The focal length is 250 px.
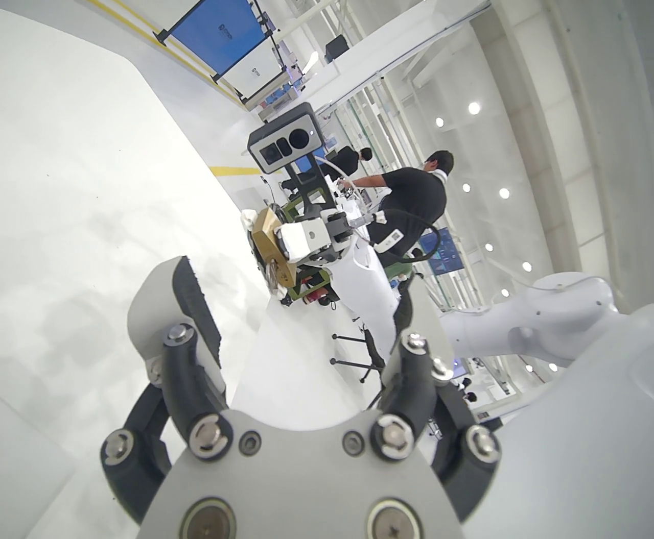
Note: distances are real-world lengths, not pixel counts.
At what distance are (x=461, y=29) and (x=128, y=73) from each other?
460.3cm

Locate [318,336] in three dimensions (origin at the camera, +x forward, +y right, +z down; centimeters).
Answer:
(242.6, 8.8, 63.4)

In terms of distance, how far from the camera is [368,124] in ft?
16.77

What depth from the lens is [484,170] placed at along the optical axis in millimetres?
4065

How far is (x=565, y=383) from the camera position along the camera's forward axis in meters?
0.22

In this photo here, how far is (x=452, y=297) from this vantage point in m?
5.31

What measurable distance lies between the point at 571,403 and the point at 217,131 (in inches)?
131.67

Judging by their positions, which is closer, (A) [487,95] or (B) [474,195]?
(A) [487,95]

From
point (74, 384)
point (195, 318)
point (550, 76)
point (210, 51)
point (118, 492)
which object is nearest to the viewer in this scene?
point (118, 492)

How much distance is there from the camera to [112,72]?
408 mm

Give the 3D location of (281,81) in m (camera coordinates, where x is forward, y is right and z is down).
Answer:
(4.267, -0.510, -3.430)

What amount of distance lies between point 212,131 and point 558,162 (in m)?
3.98

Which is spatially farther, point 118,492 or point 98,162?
point 98,162

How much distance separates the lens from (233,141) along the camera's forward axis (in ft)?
10.10

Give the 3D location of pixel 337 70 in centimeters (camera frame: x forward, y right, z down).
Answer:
(359.9, 43.4, -308.0)

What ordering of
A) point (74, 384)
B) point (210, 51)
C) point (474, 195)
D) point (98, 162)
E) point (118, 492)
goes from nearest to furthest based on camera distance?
point (118, 492), point (74, 384), point (98, 162), point (210, 51), point (474, 195)

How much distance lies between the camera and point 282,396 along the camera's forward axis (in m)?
1.44

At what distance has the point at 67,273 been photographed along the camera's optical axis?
0.21 metres

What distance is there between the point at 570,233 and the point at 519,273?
150.1cm

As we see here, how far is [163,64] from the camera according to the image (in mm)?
2264

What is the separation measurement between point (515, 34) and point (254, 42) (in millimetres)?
3276

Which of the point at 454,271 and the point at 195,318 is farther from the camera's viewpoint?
the point at 454,271

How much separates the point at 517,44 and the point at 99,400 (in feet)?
13.18
